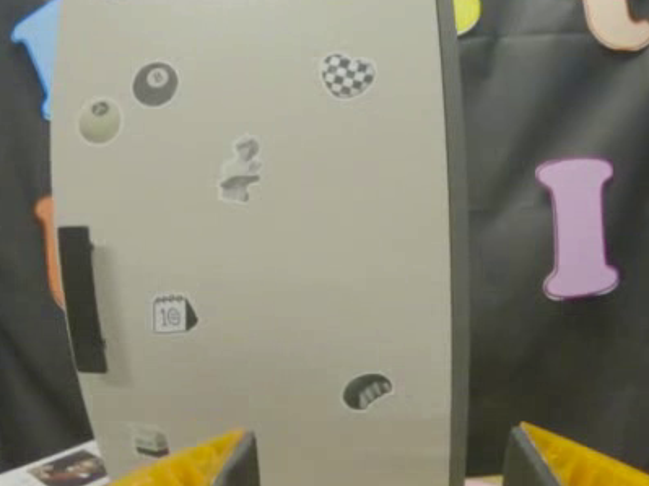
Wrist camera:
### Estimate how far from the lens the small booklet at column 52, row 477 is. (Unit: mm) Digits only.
711

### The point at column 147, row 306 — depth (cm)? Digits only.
44.4

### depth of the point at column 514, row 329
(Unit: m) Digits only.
0.986

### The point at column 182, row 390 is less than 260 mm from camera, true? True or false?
False

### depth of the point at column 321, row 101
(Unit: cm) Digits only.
43.3

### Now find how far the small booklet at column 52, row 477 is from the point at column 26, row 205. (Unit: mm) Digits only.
670

